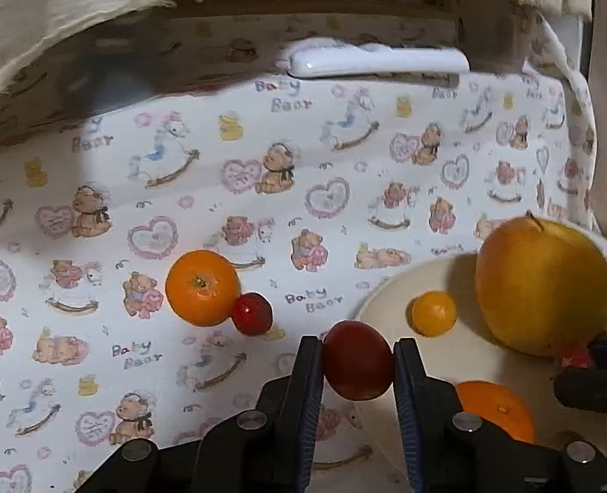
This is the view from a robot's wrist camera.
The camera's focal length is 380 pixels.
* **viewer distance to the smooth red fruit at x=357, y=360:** 11.5 centimeters
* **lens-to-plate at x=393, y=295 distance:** 23.7 centimeters
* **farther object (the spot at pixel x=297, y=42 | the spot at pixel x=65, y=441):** the spot at pixel x=297, y=42
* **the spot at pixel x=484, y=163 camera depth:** 33.5 centimeters
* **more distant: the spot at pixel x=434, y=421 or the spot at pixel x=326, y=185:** the spot at pixel x=326, y=185
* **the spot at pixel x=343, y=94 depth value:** 25.2 centimeters
